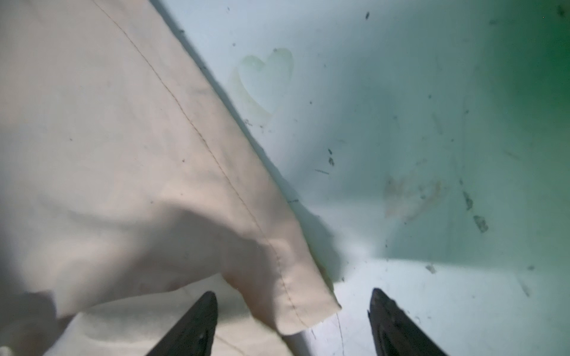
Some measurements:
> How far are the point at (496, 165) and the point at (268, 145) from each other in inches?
4.6 inches.
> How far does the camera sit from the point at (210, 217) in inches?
5.2 inches.
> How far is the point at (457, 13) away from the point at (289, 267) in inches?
6.0 inches.
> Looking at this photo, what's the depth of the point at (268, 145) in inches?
4.8 inches.
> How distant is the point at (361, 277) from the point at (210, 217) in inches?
3.9 inches.
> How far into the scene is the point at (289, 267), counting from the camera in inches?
5.0 inches.
